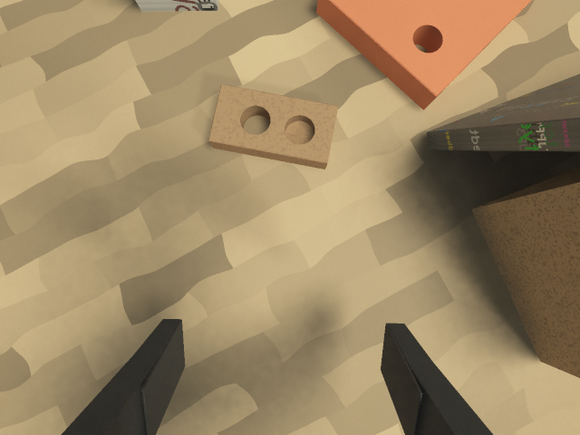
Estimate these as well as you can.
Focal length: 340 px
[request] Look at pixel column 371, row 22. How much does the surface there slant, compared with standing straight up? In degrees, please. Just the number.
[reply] 90
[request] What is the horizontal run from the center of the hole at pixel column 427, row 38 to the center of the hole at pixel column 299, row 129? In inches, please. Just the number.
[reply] 3
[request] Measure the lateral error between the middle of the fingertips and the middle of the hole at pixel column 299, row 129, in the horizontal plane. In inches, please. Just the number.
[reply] 4
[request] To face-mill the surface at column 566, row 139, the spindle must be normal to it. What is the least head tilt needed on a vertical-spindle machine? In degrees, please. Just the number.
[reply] 90
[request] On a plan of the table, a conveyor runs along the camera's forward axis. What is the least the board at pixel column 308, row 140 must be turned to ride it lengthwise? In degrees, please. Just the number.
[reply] 82
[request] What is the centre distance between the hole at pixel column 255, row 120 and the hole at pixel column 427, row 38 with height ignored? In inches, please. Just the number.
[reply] 4
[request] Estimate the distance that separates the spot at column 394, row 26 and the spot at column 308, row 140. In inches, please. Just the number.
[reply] 3
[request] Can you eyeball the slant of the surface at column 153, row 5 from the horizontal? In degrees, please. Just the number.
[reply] 90
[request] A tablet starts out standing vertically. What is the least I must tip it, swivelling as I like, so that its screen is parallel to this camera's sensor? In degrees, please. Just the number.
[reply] 84
